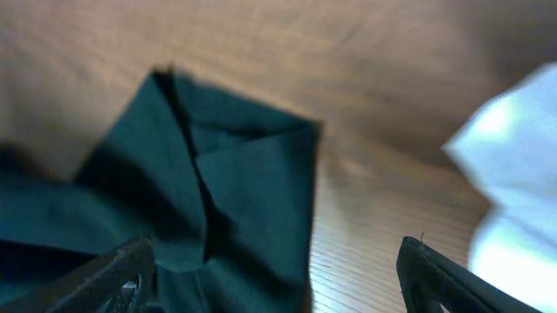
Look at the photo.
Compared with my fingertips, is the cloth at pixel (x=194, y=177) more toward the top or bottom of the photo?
top
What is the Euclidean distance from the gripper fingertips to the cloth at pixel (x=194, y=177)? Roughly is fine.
5in
